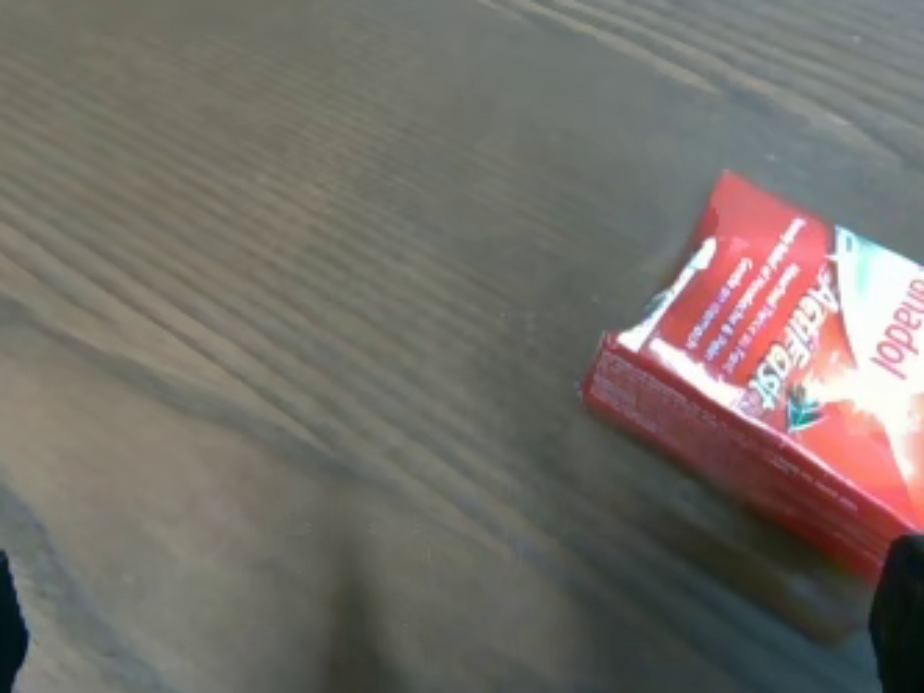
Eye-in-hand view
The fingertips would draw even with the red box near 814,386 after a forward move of 9.8 cm.
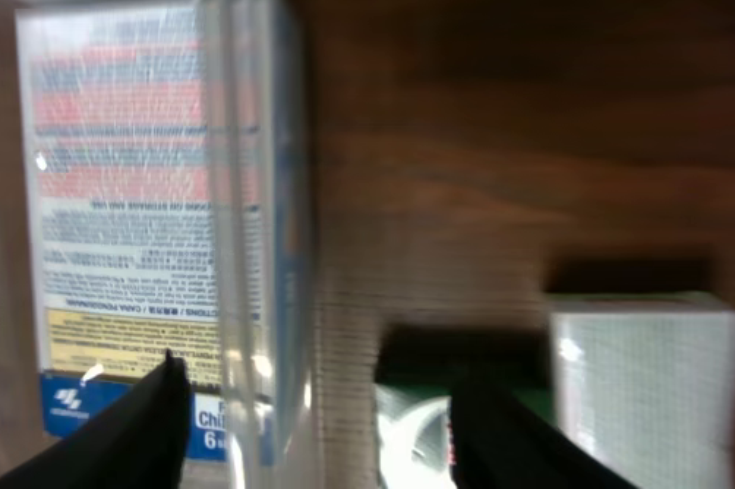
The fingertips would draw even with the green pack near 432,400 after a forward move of 5.4 cm.
